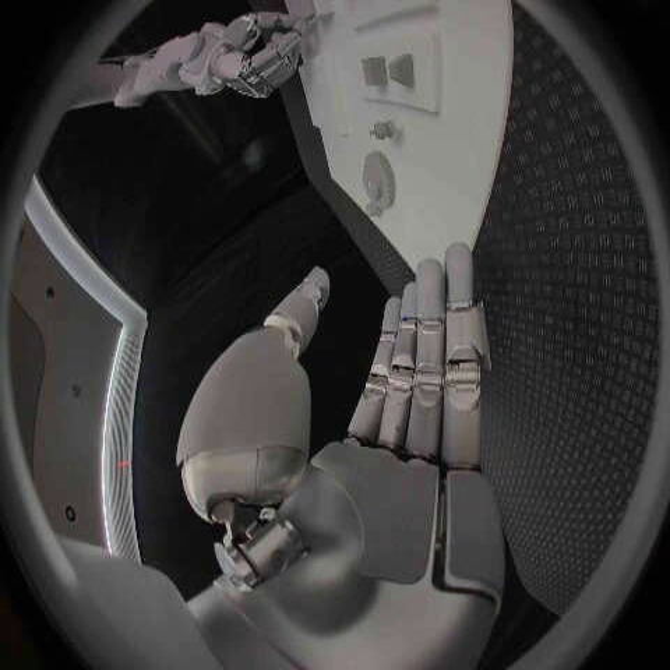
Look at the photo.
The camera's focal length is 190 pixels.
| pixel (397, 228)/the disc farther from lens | Pixel (397, 228). |
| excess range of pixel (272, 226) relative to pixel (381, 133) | 90.6 cm. |
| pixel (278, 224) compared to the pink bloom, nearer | Not in the image. |
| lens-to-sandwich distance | Not found. |
